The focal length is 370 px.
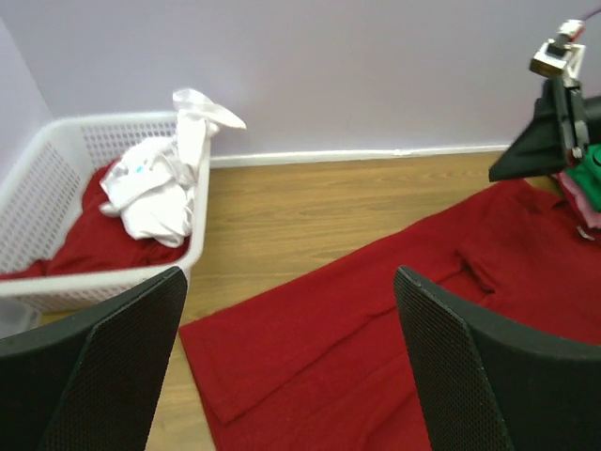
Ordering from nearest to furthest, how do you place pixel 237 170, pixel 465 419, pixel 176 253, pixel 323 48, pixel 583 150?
pixel 465 419
pixel 583 150
pixel 176 253
pixel 323 48
pixel 237 170

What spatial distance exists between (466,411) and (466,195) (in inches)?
24.38

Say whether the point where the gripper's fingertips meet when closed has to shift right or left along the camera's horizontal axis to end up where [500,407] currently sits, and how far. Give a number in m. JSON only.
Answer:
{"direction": "right", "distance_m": 0.044}

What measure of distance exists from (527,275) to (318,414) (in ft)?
1.15

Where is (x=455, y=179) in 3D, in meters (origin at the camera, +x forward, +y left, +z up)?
(0.673, -0.281, 0.092)

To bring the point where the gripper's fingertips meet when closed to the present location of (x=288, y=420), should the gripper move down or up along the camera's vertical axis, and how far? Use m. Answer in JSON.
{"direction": "down", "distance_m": 0.179}

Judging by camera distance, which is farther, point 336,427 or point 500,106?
point 500,106

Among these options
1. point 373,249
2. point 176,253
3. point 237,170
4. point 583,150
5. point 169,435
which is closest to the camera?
point 169,435

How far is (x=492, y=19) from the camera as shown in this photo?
57.9 centimetres

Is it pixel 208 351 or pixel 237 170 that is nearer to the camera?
pixel 208 351

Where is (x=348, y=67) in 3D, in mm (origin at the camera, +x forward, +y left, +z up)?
(611, -77, 272)

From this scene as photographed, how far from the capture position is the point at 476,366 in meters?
0.08

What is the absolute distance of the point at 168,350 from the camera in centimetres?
13.1

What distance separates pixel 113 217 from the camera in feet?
1.69

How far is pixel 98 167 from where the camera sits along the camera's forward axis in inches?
25.21

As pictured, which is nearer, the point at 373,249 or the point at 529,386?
the point at 529,386

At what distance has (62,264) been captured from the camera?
473 millimetres

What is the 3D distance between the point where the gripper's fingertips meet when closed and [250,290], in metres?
0.36

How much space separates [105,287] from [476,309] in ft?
1.28

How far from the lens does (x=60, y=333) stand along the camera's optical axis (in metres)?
0.08

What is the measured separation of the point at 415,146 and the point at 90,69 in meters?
0.59

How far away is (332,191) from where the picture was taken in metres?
0.65

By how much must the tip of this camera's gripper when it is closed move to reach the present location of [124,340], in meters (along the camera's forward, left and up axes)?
(-0.050, 0.042, -0.011)

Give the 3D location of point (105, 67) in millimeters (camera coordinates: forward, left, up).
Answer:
(569, 309, 255)

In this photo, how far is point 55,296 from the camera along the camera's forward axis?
0.41 metres

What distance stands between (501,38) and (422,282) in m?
0.65

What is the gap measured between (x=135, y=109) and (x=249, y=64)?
0.21 m
